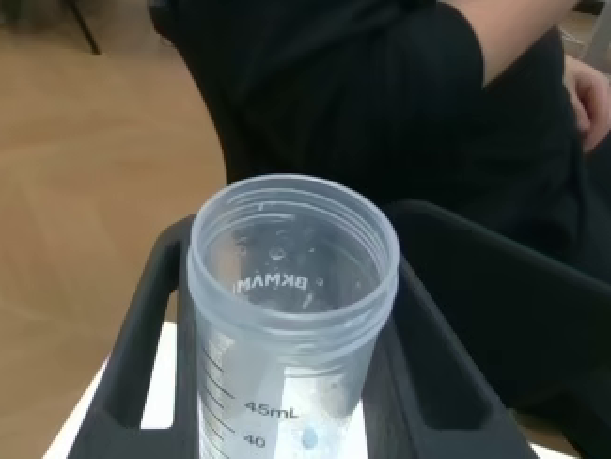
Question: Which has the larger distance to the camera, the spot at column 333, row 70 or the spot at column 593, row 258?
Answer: the spot at column 593, row 258

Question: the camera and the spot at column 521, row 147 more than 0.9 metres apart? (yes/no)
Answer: no

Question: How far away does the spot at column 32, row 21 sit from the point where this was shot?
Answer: 2.128 metres

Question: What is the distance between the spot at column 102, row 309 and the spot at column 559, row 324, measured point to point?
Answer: 0.962 metres

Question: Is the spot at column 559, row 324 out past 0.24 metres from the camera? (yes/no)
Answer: yes

